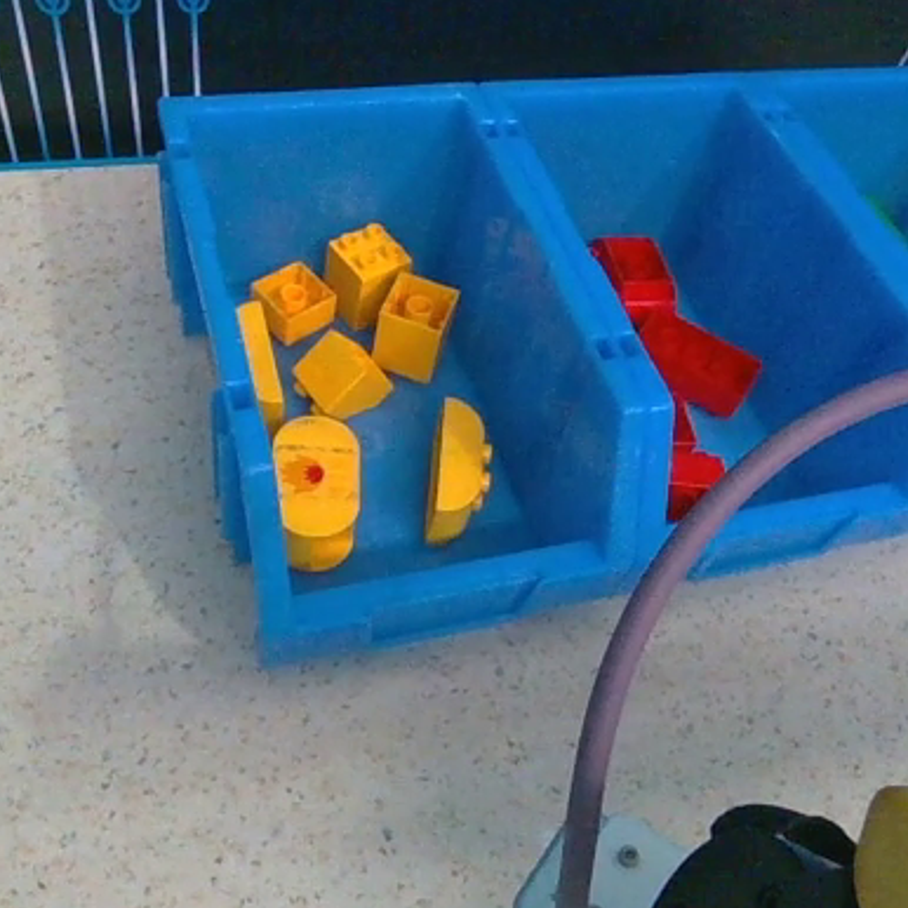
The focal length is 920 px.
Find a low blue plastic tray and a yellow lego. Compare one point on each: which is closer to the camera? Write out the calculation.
Low blue plastic tray: at (758, 177), depth: about 46.5 cm
Yellow lego: at (316, 448), depth: about 40.5 cm
Comparison: 40.5 < 46.5
Closer to the camera: yellow lego
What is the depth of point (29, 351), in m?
0.46
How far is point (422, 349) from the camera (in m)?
0.46
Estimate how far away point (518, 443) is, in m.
0.43
